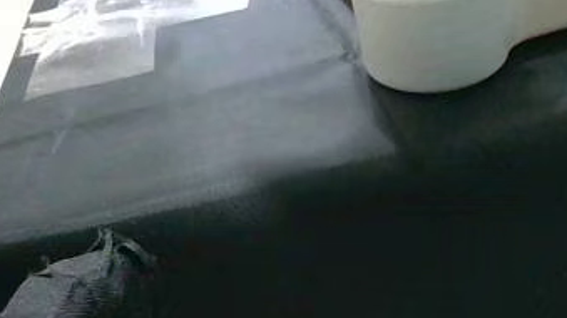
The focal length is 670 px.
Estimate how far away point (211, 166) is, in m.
0.205
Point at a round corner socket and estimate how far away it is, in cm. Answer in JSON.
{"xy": [423, 46], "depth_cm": 20.2}
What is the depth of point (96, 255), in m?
0.092
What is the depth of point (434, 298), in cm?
20.4
